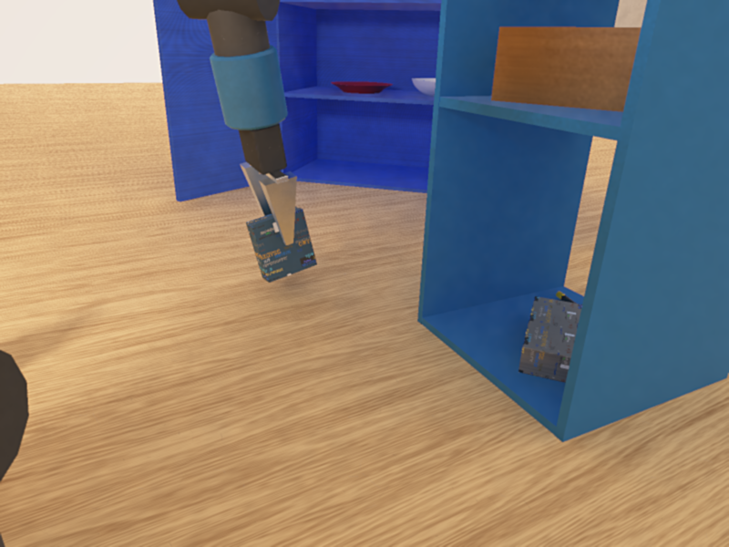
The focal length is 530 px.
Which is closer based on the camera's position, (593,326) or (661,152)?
(661,152)

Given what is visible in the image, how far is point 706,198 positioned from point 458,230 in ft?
0.857

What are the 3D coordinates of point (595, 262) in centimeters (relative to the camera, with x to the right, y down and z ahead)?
(17.8, -0.9, 40.6)

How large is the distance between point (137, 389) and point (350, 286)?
327 millimetres

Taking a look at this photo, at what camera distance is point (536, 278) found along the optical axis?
72.5 centimetres

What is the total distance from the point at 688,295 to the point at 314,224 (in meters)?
0.674

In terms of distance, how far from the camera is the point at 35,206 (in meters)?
1.074

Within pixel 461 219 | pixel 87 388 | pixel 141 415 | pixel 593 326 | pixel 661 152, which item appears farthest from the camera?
pixel 461 219

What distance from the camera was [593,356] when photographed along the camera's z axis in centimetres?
44.1

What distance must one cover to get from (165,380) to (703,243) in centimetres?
51.9

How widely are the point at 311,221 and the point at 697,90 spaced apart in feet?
2.417

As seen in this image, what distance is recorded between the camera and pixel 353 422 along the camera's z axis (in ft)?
1.596

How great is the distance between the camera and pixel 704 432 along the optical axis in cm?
48.6

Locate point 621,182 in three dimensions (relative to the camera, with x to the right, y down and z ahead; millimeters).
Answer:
(184, -65, 377)

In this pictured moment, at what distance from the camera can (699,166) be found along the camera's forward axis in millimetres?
410

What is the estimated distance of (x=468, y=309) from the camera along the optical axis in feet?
2.235

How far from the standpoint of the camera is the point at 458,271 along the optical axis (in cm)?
65.6

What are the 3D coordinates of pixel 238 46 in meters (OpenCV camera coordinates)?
(-0.131, -0.235, 0.549)

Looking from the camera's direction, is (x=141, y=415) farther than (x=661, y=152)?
Yes

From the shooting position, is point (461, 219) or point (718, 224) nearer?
point (718, 224)

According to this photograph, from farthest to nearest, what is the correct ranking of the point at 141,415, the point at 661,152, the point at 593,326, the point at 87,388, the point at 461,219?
the point at 461,219
the point at 87,388
the point at 141,415
the point at 593,326
the point at 661,152

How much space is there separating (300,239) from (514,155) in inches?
11.50

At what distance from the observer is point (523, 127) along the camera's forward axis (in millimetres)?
618
